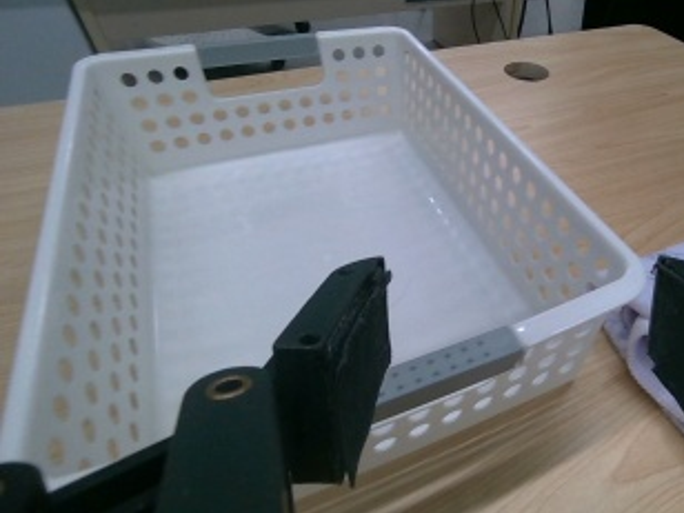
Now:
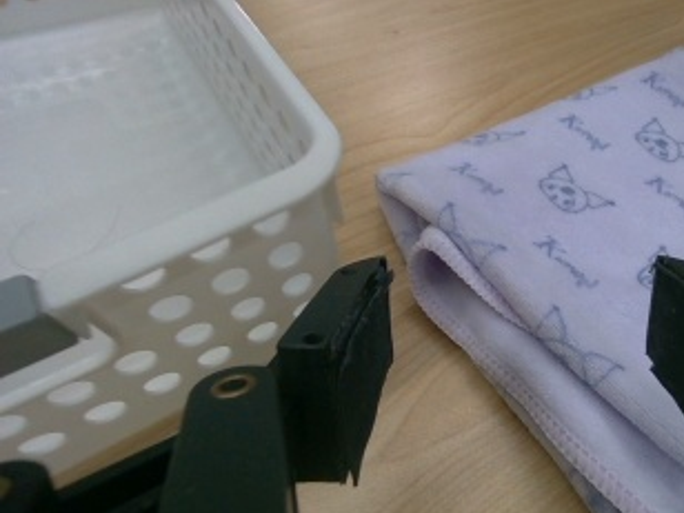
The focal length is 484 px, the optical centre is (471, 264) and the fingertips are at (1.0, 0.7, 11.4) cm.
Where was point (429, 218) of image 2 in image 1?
[642, 312]
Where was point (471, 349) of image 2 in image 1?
[675, 410]
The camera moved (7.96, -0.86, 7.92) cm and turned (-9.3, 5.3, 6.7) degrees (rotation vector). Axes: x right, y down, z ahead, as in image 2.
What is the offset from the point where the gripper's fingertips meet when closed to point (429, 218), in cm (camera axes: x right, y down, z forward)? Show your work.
Same point in image 1: (642, 312)
Lens distortion: small
Corrected for the turn = (642, 312) rotated by (9.3, -5.3, -6.7) degrees = (593, 216)
Shift in x = 593 − 429 = 164 px
Pixels from centre = 593 − 471 = 122 px
Depth = (focal length × move right − pixels from centre × move ahead) / shift = (484 × 7.96 − 122 × 7.92) / 164 = (3852.64 − 966.24) / 164 = 2886.4 / 164 = 17.6 cm
Right of the camera = (x − centre x) × depth / focal length = (429 − 471) × 17.6 / 484 = -1.5 cm
Down from the camera = (y − centre y) × depth / focal length = (218 − 264) × 17.6 / 484 = -1.7 cm
From the fingertips = (right, down, depth) − fingertips = (-1.5, -1.7, 17.6) − (1.0, 0.7, 11.4) = (-2.5, -2.4, 6.2) cm
Between the fingers? no
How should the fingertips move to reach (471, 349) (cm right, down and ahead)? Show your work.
Same point in image 1: (675, 410)
Lens distortion: small
Corrected for the turn = (675, 410) rotated by (9.3, -5.3, -6.7) degrees = (629, 304)
Shift in x = 629 − 471 = 158 px
Pixels from centre = 629 − 471 = 158 px
Depth = (focal length × move right − pixels from centre × move ahead) / shift = (484 × 7.96 − 158 × 7.92) / 158 = (3852.64 − 1251.36) / 158 = 2601.28 / 158 = 16.5 cm
Right of the camera = (x − centre x) × depth / focal length = (471 − 471) × 16.5 / 484 = 0.0 cm
Down from the camera = (y − centre y) × depth / focal length = (349 − 264) × 16.5 / 484 = 2.9 cm
From the fingertips = (right, down, depth) − fingertips = (0.0, 2.9, 16.5) − (1.0, 0.7, 11.4) = (-1.0, 2.2, 5.1) cm
Between the fingers? no
